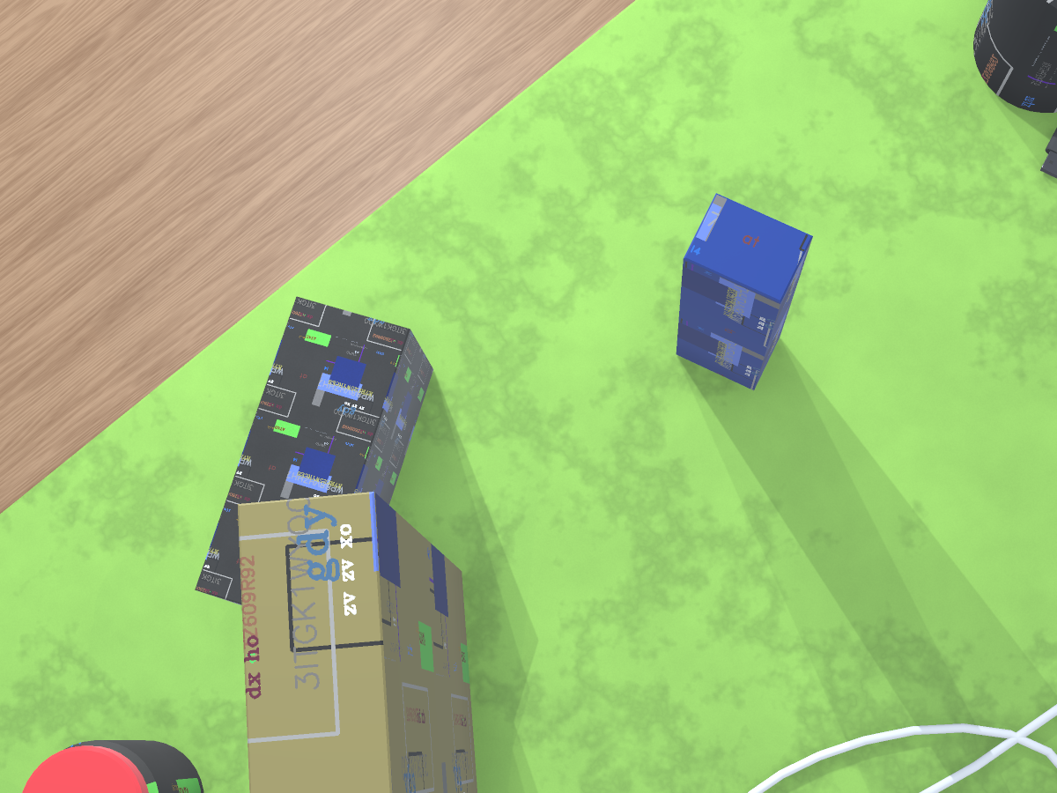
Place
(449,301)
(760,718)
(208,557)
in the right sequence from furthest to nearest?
(449,301)
(760,718)
(208,557)

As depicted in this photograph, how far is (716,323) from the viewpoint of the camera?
0.822 meters

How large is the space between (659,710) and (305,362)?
27.2 centimetres

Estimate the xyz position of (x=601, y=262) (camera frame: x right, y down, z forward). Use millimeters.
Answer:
(43, -79, 943)

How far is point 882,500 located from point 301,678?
0.414m

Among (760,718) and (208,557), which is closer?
(208,557)

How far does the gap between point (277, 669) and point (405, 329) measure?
276 millimetres

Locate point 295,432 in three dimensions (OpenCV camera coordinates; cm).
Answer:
(-12.1, 1.9, 83.6)

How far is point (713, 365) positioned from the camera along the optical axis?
2.982 feet

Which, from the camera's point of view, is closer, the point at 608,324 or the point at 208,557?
the point at 208,557

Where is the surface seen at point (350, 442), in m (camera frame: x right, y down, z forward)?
(-0.092, 0.024, 0.832)

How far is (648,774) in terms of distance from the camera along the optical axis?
0.880 m

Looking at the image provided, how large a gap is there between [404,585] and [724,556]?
0.910 feet

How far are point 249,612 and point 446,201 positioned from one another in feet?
1.323

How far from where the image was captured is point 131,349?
1.837 meters

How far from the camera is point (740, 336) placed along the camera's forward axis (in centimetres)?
82.2

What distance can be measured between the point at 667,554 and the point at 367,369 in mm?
203

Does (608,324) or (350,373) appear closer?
(350,373)

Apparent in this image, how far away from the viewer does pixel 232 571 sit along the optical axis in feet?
2.699

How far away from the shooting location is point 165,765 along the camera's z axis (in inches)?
33.18

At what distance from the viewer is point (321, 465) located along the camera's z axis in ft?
2.726

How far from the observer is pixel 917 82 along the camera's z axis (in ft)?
3.123

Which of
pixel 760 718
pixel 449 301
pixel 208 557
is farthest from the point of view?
pixel 449 301
